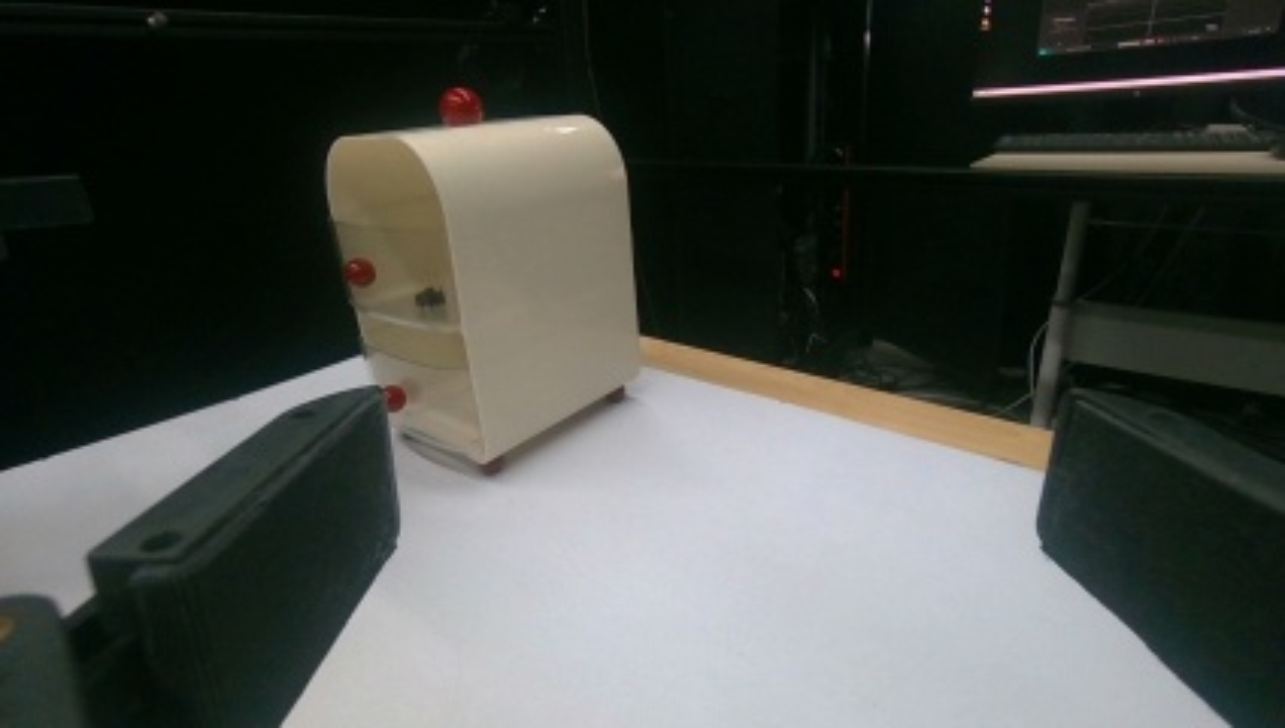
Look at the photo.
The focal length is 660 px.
is the cabinet over 9 cm wide
Yes or no? -> yes
